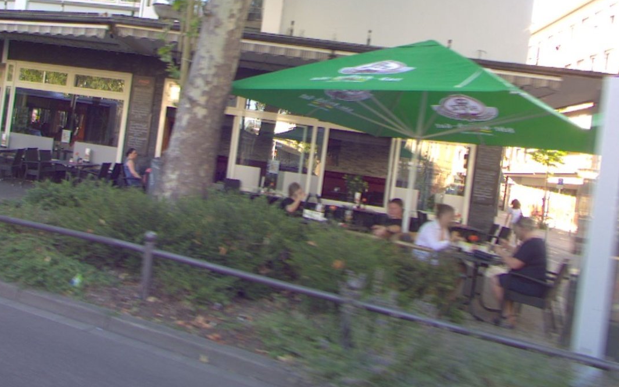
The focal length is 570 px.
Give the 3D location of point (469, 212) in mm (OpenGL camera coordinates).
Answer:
(3734, -422, -13962)

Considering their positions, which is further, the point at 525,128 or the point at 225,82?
the point at 525,128

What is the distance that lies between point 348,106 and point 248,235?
3955 millimetres

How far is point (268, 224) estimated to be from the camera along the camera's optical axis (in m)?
6.01

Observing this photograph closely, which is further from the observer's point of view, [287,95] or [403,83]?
[287,95]

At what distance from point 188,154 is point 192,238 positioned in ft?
5.17

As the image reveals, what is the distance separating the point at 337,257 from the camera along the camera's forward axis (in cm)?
519

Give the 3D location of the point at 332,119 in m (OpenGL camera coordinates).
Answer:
(0.37, 1.18, -9.55)

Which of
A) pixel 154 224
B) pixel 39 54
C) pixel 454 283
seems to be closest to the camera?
pixel 154 224

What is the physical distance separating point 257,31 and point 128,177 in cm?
429

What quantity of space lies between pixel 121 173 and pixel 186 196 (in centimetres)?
755

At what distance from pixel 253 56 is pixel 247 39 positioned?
1780 mm

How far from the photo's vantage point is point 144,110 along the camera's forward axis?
13.6 metres

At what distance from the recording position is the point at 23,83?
45.8ft

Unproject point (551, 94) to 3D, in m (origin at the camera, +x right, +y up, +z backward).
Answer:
(5.10, 2.04, -12.58)

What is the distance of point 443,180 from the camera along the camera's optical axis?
1832 centimetres

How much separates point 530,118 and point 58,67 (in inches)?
437

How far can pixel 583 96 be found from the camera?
12.6 metres

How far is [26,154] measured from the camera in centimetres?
1285

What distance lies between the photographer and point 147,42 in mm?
12136

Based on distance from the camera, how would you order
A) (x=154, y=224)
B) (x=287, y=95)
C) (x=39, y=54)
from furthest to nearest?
(x=39, y=54)
(x=287, y=95)
(x=154, y=224)

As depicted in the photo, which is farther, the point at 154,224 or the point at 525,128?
the point at 525,128

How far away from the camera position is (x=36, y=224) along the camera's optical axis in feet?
20.2
